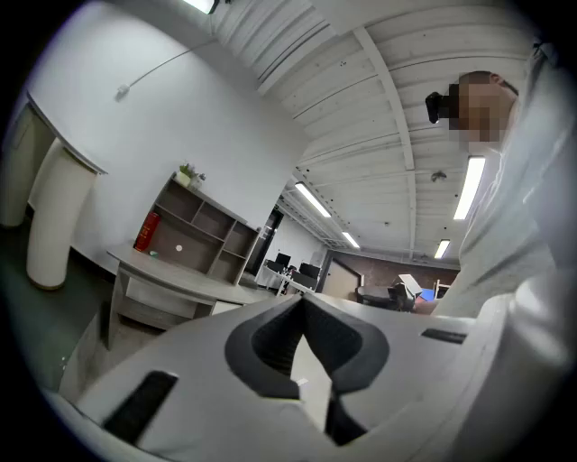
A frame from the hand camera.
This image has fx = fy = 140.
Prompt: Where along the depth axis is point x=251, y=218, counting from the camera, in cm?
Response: Approx. 135.0 cm.

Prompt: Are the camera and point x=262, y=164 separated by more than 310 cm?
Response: No.

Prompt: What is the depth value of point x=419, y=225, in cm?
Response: Approx. 234.3 cm.

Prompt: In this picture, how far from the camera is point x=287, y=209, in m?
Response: Approx. 4.485 m.

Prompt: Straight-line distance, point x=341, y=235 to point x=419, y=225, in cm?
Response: Approx. 260.1 cm.

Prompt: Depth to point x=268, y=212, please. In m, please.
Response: Approx. 1.484 m.

